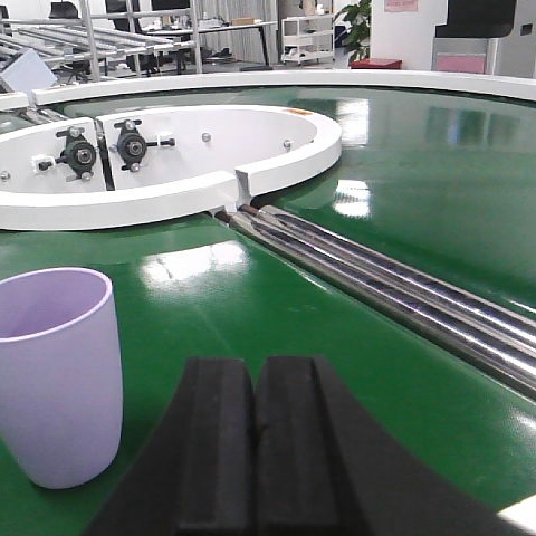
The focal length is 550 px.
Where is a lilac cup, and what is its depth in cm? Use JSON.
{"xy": [42, 372], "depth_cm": 26.8}
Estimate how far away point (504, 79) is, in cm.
121.6
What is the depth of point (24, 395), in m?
0.271
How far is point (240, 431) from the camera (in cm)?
9.1
